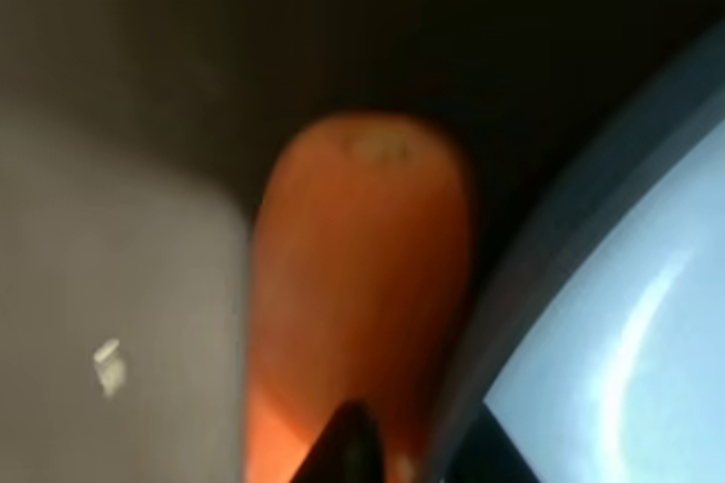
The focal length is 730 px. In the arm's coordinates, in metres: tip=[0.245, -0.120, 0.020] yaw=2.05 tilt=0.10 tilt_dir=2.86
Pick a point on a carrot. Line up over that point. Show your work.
Carrot: at (364, 219)
Going straight down, the gripper lands at: (404, 435)
Gap right in the image ≈ -0.005 m
Gap up in the image ≈ 0.026 m
Image right, in the arm's axes = (cos(yaw), sin(yaw)) = (cos(2.05), sin(2.05)) = (-0.461, 0.887)
Image up, in the arm's axes = (-sin(yaw), cos(yaw)) = (-0.887, -0.461)
Move = gap right * image right + gap up * image up = -0.005 * (-0.461, 0.887) + 0.026 * (-0.887, -0.461) = (-0.021, -0.016) m
New position = tip + move = (0.245, -0.120) + (-0.021, -0.016) = (0.224, -0.136) m
Length of the move = sqrt((-0.021)^2 + (-0.016)^2) = 0.026 m
Lined up before moving (within 0.02 m)? 0.026 >= 0.02, so no
